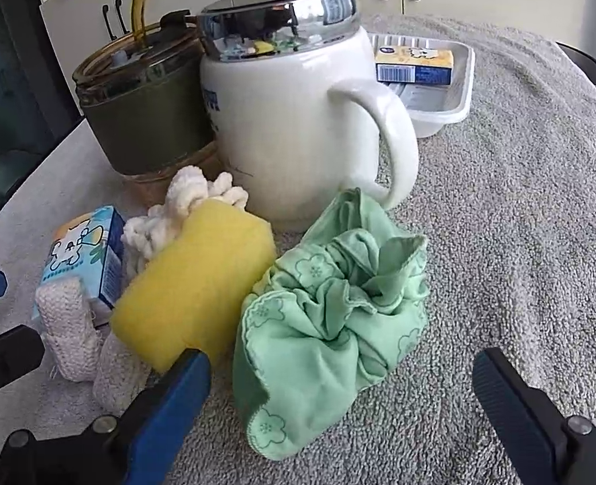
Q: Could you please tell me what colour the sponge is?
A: The sponge is yellow.
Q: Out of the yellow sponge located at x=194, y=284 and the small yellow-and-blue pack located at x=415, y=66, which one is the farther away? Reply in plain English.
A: The small yellow-and-blue pack, I'd say.
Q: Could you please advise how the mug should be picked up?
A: Hold its handle and keep it upright.
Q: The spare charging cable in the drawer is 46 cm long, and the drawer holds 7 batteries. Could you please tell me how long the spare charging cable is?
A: The spare charging cable is 46 cm long.
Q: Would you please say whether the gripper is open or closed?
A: It is open.
